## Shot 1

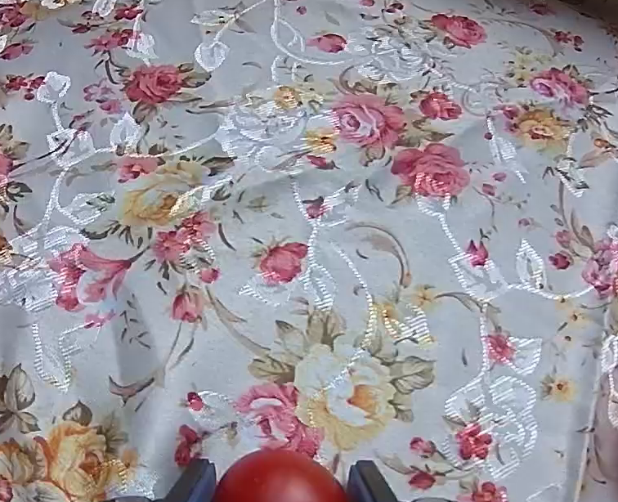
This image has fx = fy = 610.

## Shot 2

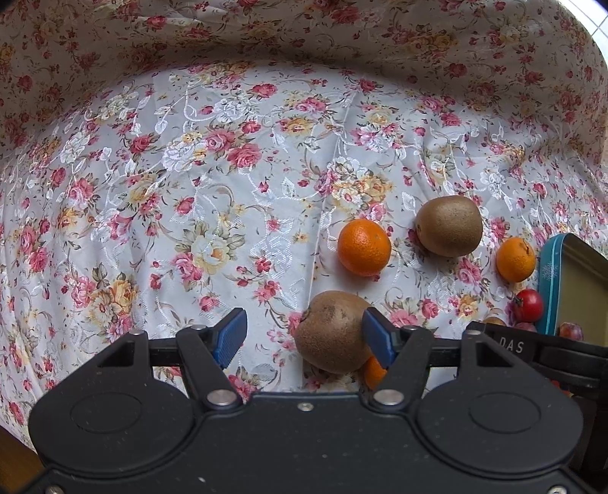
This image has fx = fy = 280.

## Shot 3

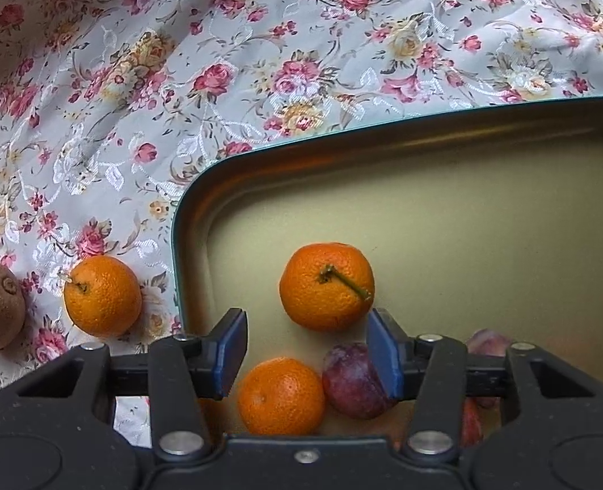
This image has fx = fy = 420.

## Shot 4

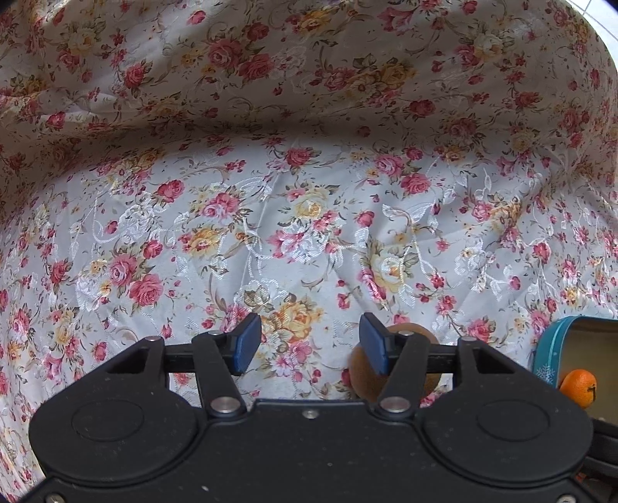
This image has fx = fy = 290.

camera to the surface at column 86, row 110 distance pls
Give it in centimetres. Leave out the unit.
18.3
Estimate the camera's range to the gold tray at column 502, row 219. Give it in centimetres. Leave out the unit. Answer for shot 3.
21.5
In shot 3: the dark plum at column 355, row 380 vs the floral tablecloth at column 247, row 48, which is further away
floral tablecloth
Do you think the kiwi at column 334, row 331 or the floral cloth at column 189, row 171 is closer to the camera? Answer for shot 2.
kiwi
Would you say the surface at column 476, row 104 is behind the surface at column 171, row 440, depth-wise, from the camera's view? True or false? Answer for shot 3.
True
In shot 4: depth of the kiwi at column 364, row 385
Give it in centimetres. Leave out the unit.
14.9
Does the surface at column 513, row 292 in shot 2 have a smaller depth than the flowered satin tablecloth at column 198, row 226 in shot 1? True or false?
False
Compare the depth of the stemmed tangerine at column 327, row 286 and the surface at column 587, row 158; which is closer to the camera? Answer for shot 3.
stemmed tangerine at column 327, row 286
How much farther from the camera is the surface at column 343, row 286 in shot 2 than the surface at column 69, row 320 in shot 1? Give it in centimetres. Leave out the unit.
3.6
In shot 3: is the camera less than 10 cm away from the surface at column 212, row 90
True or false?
False
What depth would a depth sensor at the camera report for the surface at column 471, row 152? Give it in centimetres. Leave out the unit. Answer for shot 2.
27.1
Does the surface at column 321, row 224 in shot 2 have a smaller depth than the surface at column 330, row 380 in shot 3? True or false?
False
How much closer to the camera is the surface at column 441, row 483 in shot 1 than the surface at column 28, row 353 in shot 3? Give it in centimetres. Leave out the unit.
5.5
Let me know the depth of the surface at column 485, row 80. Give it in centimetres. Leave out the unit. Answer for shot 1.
24.6
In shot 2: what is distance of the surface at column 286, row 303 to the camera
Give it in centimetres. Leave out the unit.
20.0
